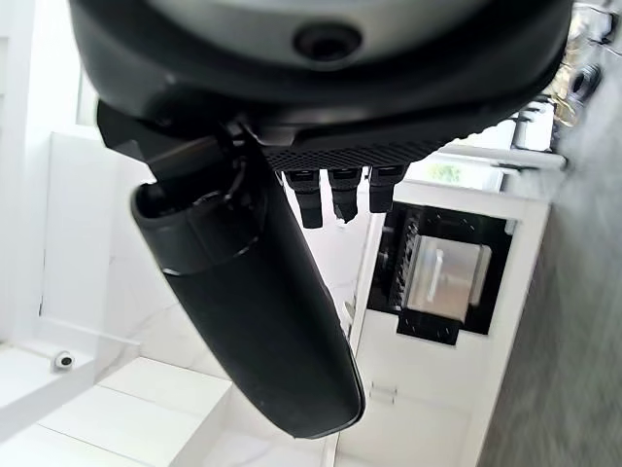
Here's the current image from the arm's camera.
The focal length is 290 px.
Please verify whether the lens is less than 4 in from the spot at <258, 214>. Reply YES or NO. YES.
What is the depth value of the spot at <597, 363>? Approx. 38.6 in.
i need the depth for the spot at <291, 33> Approx. 1.7 in.
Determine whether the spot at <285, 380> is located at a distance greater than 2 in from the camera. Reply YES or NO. YES.
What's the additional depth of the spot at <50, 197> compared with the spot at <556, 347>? Approx. 17.2 in.
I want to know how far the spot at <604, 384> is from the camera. Approx. 36.8 in.
